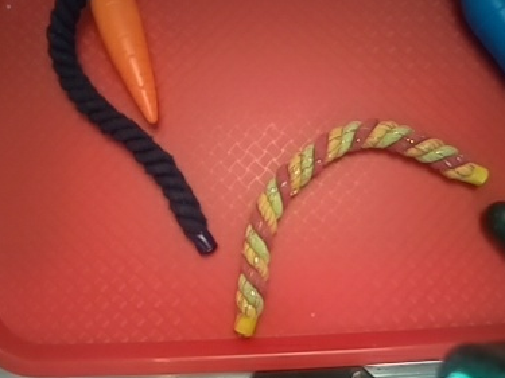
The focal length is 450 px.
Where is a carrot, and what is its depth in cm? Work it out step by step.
Pixel: (125, 49)
Opposite edges: (110, 61), (149, 48)
Size in pixels = √((149 − 110)² + (61 − 48)²) = 41 px
True size ≈ 2.6 cm
Distance from the camera = focal length × true size / size in pixels = 450 × 2.6 / 41 = 28.5 cm
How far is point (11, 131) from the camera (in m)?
0.282
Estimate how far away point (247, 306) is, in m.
0.265
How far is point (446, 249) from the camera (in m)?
0.282
